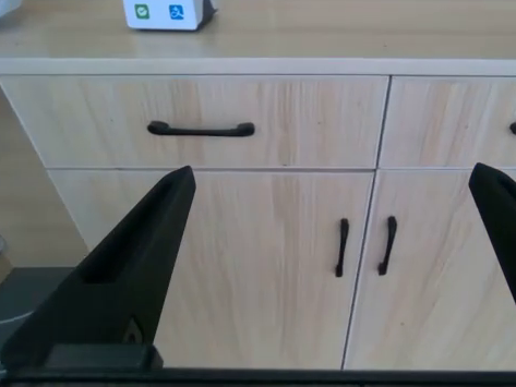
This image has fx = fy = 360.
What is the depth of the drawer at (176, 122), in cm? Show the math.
True span ≈ 43.2 cm
Endpoints: (22, 122), (380, 122)
Apparent span = 380 − 22 = 358 px
Distance = focal length × true span / apparent span = 360 × 43.2 / 358 = 43.4 cm
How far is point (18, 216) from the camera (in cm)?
116.3
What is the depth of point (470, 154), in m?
0.47
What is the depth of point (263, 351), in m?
0.81
